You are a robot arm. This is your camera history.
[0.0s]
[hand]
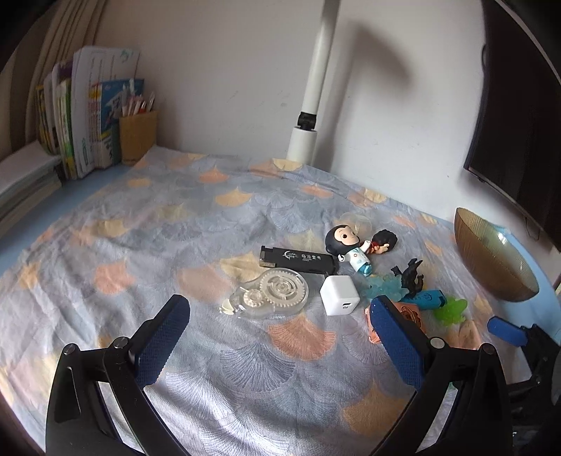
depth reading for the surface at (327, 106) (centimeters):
37.8
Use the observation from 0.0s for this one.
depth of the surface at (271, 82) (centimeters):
36.3
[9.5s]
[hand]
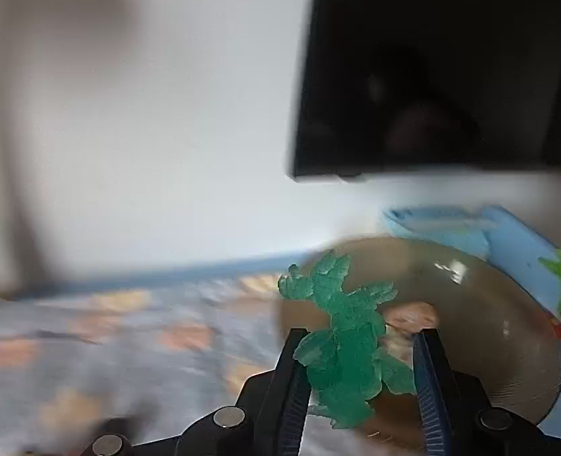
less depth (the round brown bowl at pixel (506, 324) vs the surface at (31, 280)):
round brown bowl at pixel (506, 324)
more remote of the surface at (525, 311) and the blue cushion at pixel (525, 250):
blue cushion at pixel (525, 250)
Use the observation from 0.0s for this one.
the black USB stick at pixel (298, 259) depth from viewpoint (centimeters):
22.2
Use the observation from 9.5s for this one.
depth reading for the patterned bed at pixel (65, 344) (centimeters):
35.9
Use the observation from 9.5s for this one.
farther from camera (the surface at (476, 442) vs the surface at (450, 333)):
surface at (450, 333)
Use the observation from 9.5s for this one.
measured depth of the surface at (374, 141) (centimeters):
35.4
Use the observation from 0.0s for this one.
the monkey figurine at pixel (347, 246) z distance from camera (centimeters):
23.3
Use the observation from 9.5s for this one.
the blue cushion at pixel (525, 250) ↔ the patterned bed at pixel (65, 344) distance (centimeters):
56.4
